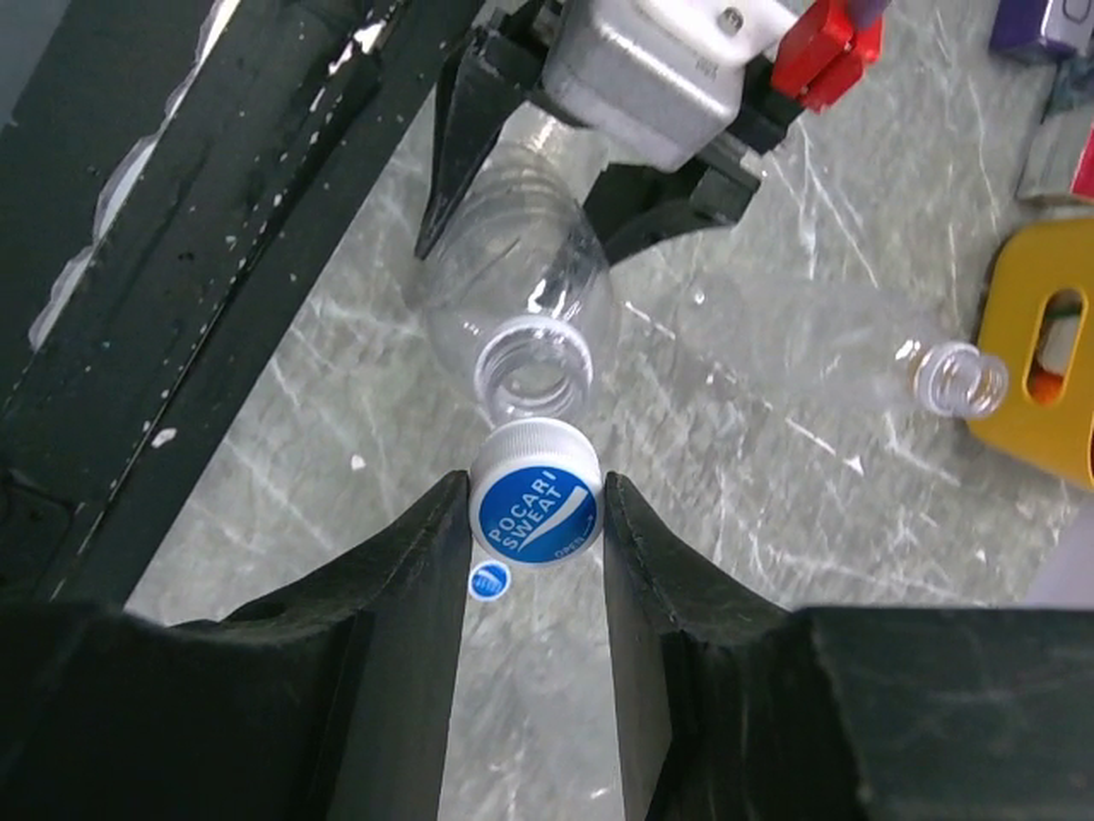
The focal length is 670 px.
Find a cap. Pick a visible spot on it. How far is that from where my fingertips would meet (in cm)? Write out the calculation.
Where the fingertips would meet: at (535, 490), depth ≈ 14.9 cm
Cap: at (537, 483), depth ≈ 13.8 cm
Ahead = object depth - fingertip depth = 13.8 - 14.9 = -1.1 cm
Right of the fingertips ≈ 0.1 cm
Down from the fingertips ≈ -0.3 cm
Total distance = √(ahead² + right² + down²) = √((-1.1)² + 0.1² + (-0.3)²) = 1.1 cm
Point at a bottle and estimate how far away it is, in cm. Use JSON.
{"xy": [857, 349], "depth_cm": 30.8}
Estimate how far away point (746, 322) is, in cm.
47.1
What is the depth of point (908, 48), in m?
0.46
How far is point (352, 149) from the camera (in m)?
0.37
